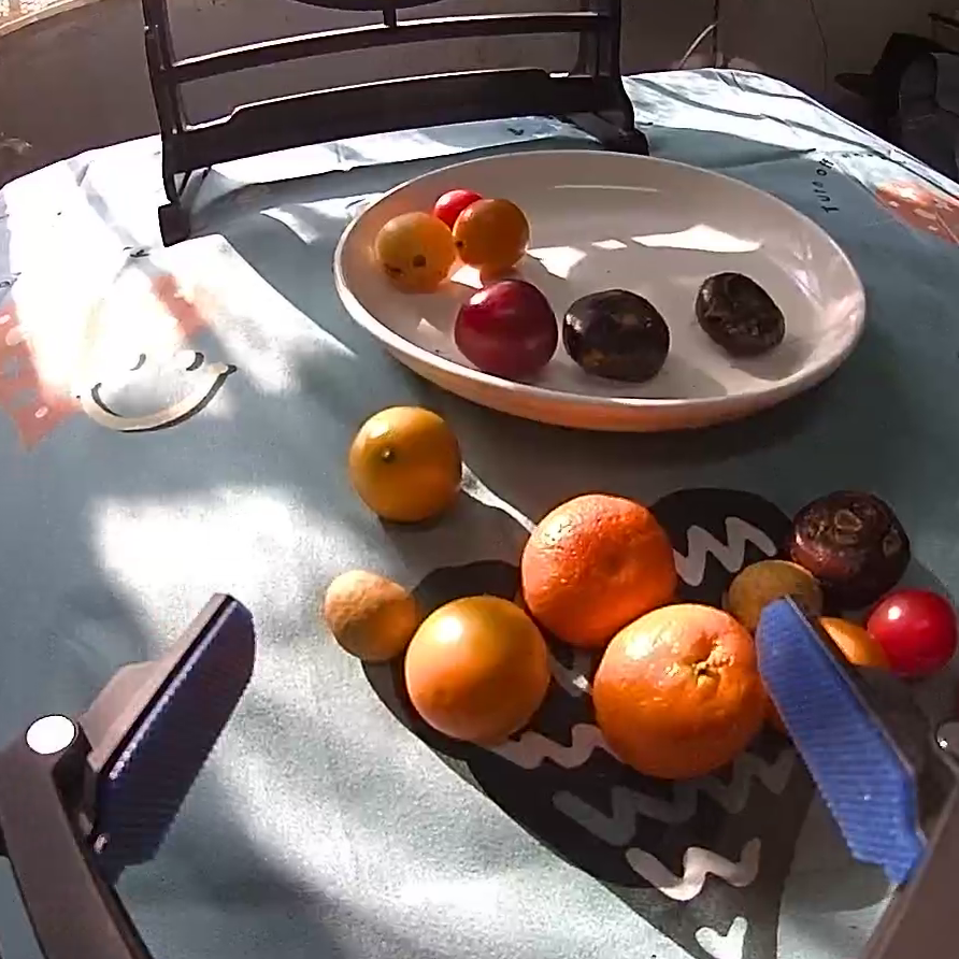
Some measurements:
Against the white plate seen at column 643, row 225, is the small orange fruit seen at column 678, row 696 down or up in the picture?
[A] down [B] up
[A]

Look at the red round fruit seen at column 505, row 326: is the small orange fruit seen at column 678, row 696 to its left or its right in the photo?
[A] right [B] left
[A]

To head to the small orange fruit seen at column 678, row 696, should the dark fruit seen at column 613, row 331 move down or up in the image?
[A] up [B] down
[B]

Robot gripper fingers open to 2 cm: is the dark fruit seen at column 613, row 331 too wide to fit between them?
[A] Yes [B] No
[A]

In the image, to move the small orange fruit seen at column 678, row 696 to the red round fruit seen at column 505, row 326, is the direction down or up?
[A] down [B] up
[B]

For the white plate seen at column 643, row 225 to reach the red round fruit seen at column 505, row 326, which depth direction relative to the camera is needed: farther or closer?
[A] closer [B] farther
[A]

